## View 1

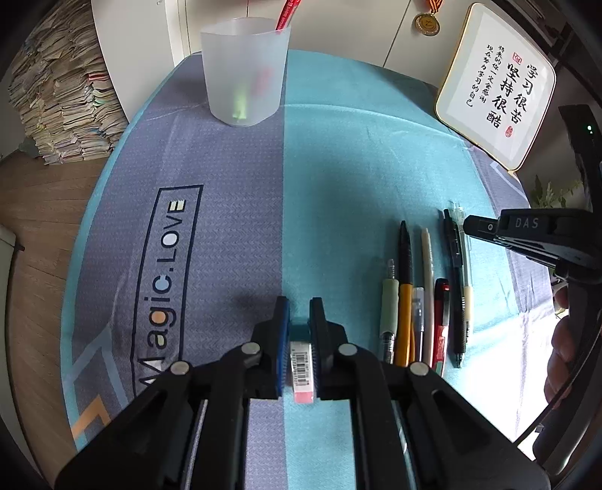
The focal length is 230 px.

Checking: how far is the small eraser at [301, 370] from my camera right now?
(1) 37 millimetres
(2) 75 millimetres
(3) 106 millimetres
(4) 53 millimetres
3
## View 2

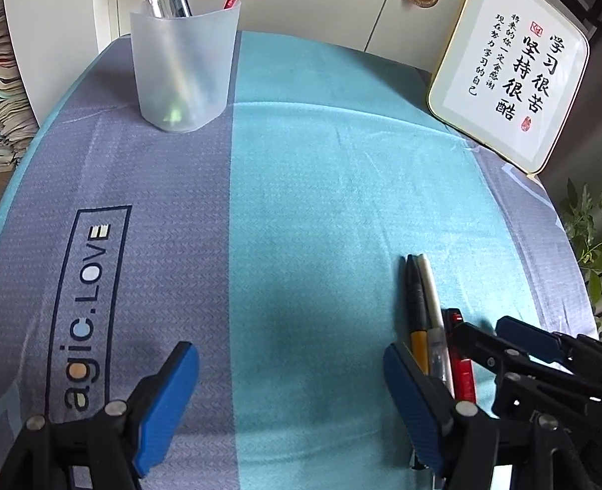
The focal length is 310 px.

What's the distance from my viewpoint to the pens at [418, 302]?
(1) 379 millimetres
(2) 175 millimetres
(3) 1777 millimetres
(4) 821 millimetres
2
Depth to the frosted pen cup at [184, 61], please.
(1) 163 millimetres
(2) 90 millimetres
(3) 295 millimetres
1
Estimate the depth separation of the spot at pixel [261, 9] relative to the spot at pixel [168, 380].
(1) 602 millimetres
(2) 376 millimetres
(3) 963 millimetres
2
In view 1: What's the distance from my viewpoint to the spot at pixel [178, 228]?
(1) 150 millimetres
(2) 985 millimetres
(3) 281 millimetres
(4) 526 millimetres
1
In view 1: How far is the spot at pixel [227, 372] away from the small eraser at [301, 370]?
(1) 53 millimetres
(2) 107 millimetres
1
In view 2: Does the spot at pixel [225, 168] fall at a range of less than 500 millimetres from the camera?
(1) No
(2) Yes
2
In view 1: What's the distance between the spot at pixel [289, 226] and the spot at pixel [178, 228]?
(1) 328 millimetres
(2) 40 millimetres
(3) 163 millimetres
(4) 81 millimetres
4
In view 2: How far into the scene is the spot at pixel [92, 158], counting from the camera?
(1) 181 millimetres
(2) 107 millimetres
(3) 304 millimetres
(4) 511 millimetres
1
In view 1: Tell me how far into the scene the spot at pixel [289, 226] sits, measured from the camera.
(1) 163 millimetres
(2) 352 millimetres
1
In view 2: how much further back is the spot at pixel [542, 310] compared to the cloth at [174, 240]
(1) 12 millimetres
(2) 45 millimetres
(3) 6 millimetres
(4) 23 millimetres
2
